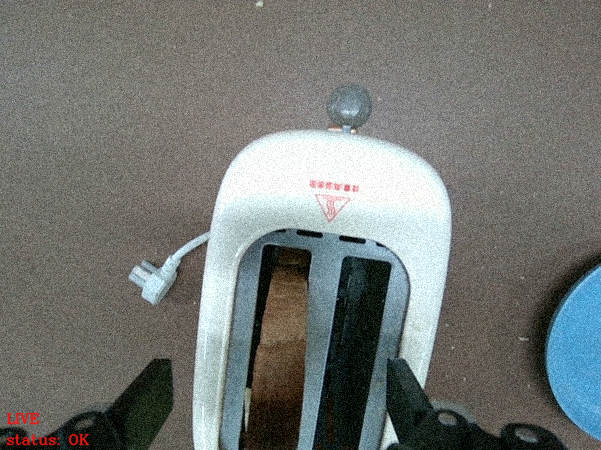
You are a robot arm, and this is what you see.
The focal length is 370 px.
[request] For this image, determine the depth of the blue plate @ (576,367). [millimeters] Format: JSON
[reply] {"result_mm": 344}
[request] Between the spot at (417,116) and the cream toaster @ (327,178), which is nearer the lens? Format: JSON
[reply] {"result": "cream toaster @ (327,178)"}
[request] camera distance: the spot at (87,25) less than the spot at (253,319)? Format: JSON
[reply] {"result": false}
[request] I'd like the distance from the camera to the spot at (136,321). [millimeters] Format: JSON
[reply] {"result_mm": 368}
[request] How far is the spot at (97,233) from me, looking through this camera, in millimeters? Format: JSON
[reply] {"result_mm": 357}
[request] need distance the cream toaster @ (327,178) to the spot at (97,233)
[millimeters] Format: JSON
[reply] {"result_mm": 281}
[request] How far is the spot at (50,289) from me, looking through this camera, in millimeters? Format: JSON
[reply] {"result_mm": 368}
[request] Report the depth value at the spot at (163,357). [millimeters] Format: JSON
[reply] {"result_mm": 372}
